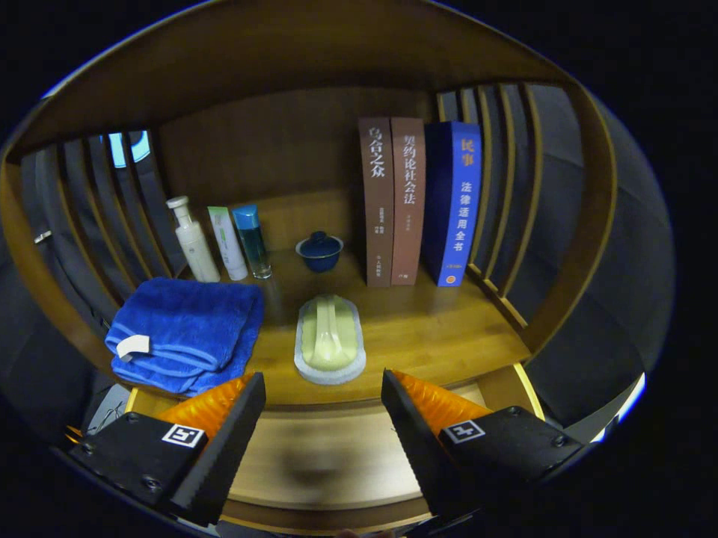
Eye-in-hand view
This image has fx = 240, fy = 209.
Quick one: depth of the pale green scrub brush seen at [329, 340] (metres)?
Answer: 0.214 m
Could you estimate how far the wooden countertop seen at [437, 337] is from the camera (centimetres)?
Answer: 26.7 cm
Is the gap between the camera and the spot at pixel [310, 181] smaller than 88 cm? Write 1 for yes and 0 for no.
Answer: 1
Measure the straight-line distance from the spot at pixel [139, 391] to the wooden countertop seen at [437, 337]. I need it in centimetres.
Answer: 38.5 cm
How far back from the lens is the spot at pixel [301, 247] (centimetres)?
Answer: 37.7 cm
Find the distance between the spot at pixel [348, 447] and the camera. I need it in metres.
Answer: 0.218 m
